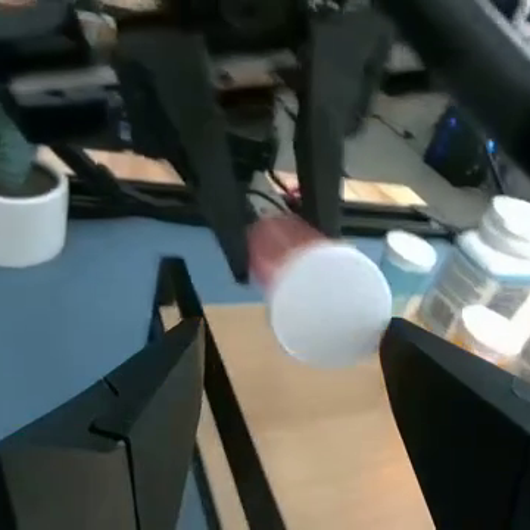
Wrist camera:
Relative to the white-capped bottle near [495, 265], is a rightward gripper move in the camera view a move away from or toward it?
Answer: Toward.
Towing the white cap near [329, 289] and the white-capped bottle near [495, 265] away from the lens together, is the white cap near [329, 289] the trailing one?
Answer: Yes.
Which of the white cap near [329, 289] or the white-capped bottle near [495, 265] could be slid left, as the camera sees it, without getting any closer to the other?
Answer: The white cap.
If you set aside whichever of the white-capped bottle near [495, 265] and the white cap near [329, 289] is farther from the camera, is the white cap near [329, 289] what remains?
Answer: Yes.
